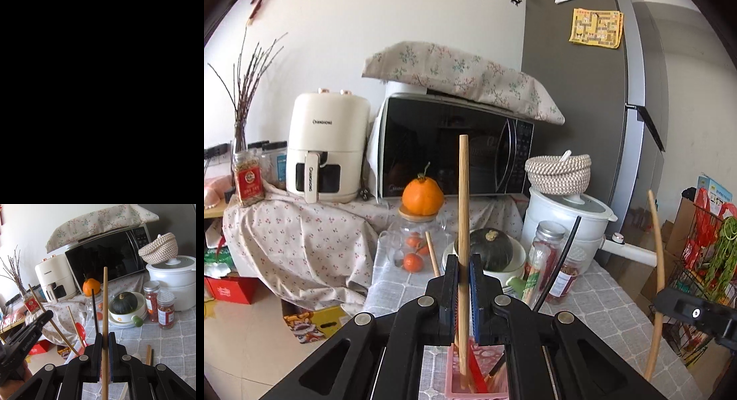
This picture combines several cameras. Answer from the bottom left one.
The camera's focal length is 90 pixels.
### Straight-line distance, the white cooker seen at column 175, row 288 to the spot at column 181, row 343 in mm?
Just about 183 millimetres.

### Which lies at a shorter distance from the camera: the spot at column 118, row 224 or the white cooker seen at column 175, row 288?
Should be the white cooker seen at column 175, row 288.

### I need to know which of the spot at column 152, row 303 and the green squash seen at column 124, row 303 is farther from the camera.
It's the green squash seen at column 124, row 303.

### camera to the spot at column 81, row 314 distance pls
In mm, please.
The depth is 644 millimetres.

